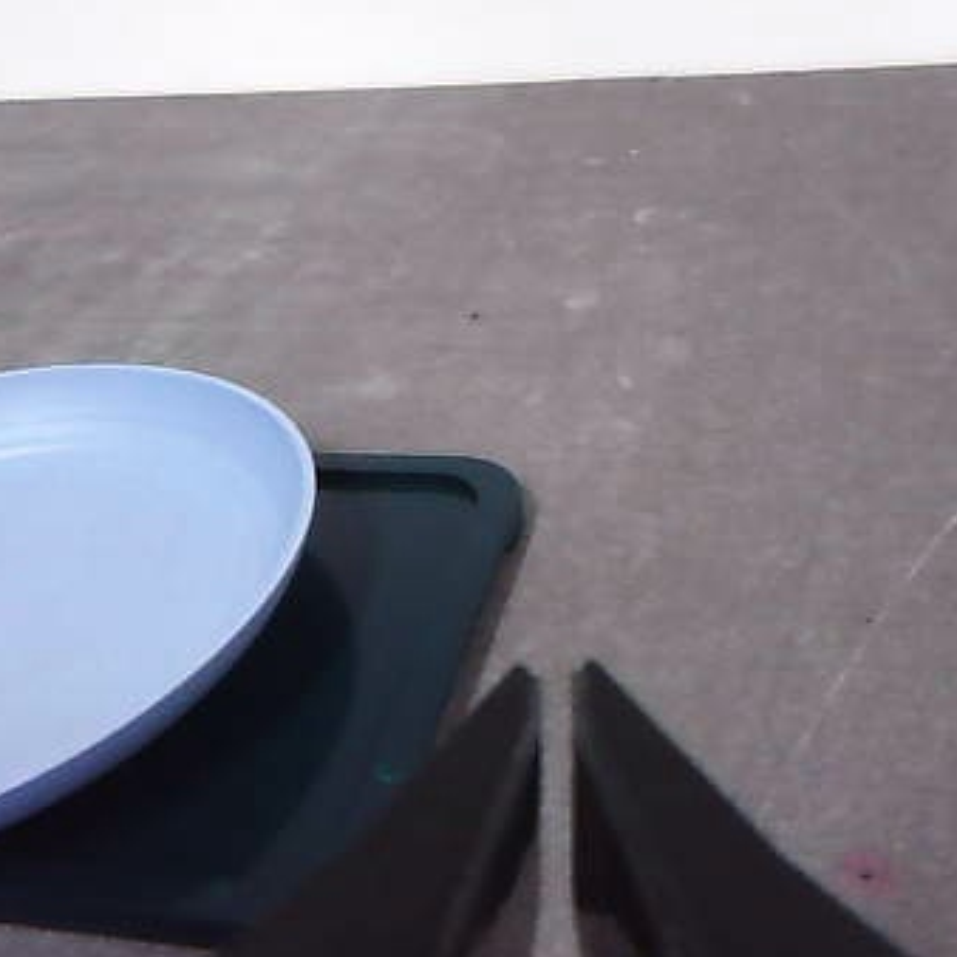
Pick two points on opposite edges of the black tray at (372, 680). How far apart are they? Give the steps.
Actual span ≈ 16.5 cm
Edges: (12, 922), (523, 487)
Apparent span = √((523 - 12)² + (922 - 487)²) = 671 px
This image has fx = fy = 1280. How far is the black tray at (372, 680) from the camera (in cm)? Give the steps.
Distance = focal length · actual span / apparent span = 1280 · 16.5 / 671 = 31.5 cm
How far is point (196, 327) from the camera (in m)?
0.488
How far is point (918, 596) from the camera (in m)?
0.324
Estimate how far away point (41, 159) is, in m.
0.671
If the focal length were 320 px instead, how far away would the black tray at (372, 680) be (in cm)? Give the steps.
Distance = focal length · actual span / apparent span = 320 · 16.5 / 671 = 7.9 cm
